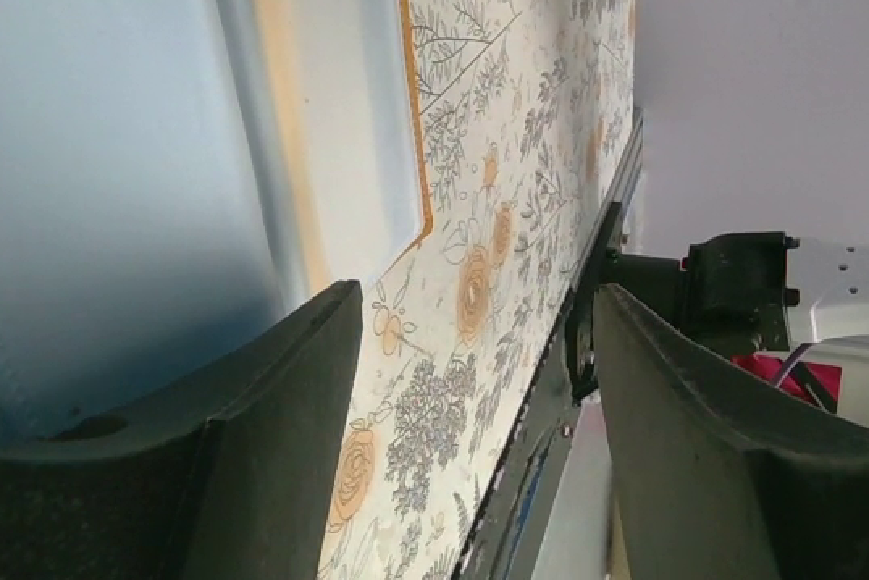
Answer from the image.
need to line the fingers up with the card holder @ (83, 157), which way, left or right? left
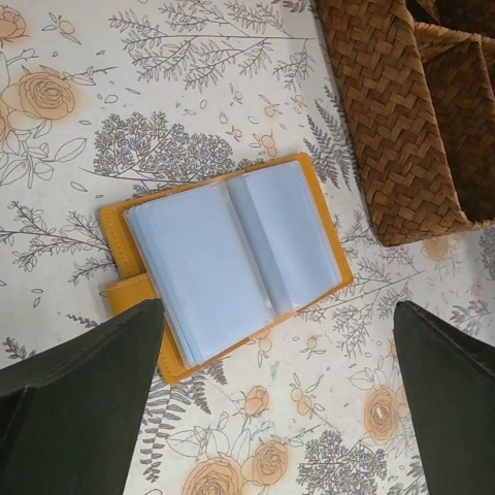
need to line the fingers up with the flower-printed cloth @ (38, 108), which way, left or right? left
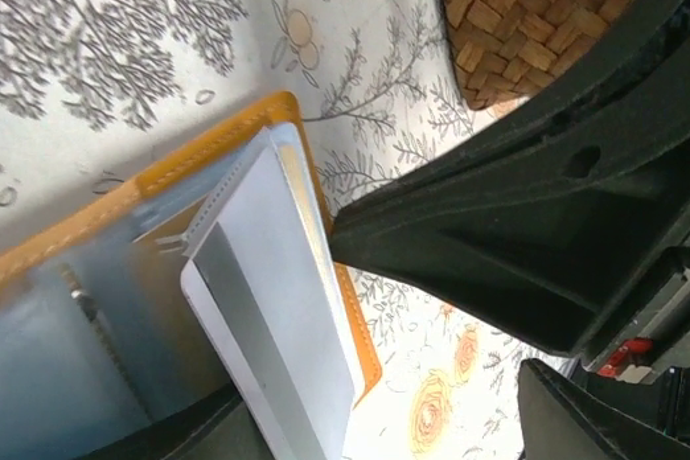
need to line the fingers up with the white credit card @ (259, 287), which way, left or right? left
